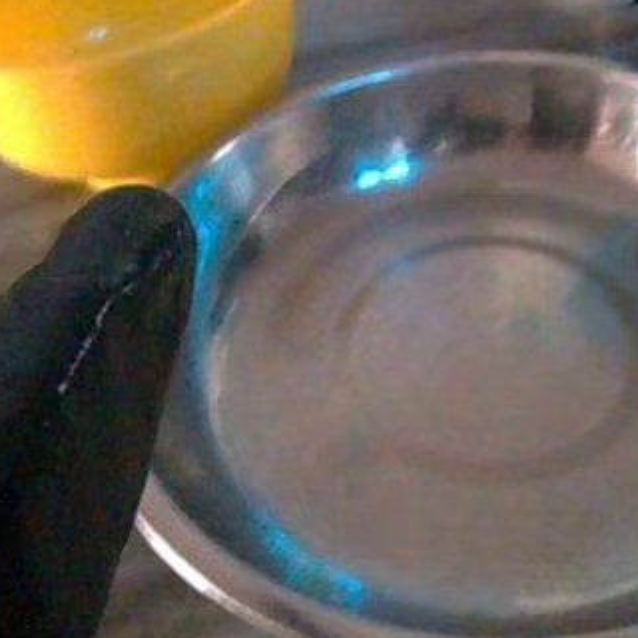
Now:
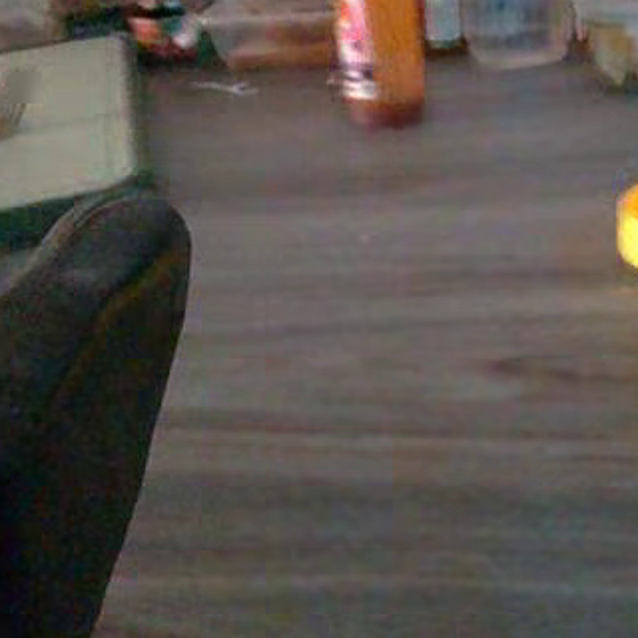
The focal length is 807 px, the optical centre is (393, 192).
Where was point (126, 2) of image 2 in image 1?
out of view
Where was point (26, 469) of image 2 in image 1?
on the gripper
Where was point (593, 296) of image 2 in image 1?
out of view
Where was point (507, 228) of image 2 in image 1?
out of view
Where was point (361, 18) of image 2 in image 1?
out of view
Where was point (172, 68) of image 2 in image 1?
out of view
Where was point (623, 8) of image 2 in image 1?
out of view
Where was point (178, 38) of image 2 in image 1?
out of view
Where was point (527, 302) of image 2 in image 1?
out of view
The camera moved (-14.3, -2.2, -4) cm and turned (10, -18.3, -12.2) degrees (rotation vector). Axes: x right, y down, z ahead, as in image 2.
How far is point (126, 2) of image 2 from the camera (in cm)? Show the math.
Same point in image 1: out of view, so can't triangulate
Estimated depth ≈ 76.7 cm
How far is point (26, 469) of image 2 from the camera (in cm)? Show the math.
Same point in image 1: it moves with the camera, so can't triangulate
Estimated depth ≈ 5.9 cm
